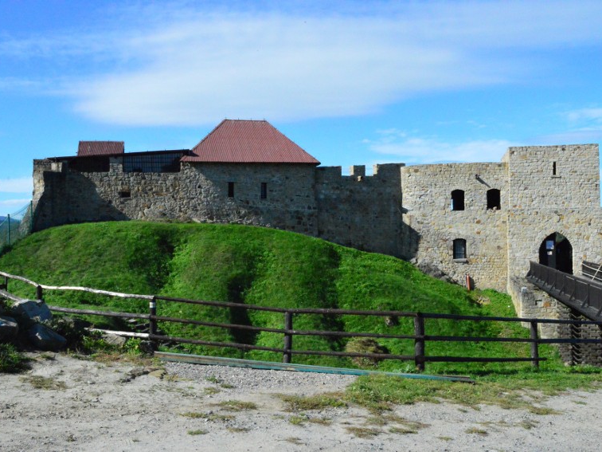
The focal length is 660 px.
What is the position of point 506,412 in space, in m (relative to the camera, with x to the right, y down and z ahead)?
(2.72, 2.46, 8.70)

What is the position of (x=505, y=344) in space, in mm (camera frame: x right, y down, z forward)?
(7670, 4456, 24700)

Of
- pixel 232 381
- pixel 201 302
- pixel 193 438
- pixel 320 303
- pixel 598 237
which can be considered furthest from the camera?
pixel 598 237

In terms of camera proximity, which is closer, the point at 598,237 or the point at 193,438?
the point at 193,438

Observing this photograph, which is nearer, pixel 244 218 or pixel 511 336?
pixel 511 336

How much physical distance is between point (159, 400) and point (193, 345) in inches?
453

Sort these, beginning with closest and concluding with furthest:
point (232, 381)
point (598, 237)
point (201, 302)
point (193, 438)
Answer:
point (193, 438)
point (232, 381)
point (201, 302)
point (598, 237)

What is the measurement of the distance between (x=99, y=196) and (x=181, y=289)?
930 centimetres

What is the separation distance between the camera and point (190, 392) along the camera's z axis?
28.7ft

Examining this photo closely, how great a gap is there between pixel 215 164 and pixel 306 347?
13216mm

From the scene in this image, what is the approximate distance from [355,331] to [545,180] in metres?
14.0

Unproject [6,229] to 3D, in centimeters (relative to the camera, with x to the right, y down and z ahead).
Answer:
(-1141, 15, 2554)

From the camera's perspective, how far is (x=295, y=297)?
24.2 metres

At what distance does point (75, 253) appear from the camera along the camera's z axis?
25146 mm

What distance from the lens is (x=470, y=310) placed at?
91.9ft

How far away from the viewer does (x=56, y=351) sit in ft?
33.6

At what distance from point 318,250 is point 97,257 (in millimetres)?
8850

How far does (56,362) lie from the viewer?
9.63 metres

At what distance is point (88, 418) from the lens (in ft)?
24.5

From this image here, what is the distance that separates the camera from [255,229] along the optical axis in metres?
29.1

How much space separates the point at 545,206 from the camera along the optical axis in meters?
31.2

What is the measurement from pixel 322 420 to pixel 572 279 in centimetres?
1694

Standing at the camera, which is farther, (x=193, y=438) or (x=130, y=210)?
(x=130, y=210)
